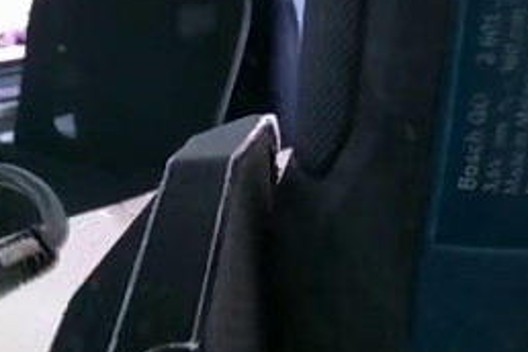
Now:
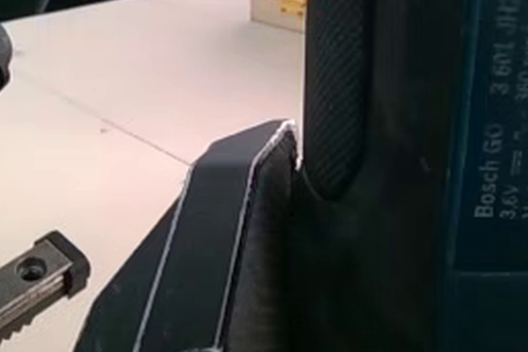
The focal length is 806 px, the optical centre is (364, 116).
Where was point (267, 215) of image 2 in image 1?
on the gripper
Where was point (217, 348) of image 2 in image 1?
on the gripper
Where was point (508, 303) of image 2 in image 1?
on the gripper
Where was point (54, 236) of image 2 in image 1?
out of view
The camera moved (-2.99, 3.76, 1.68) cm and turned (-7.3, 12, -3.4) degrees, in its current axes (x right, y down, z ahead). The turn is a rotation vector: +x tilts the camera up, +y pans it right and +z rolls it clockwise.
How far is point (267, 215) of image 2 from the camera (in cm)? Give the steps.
Same point in image 1: it moves with the camera, so can't triangulate
Depth by eye ≈ 7.9 cm
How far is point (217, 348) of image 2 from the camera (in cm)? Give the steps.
Same point in image 1: it moves with the camera, so can't triangulate
Depth by eye ≈ 6.0 cm
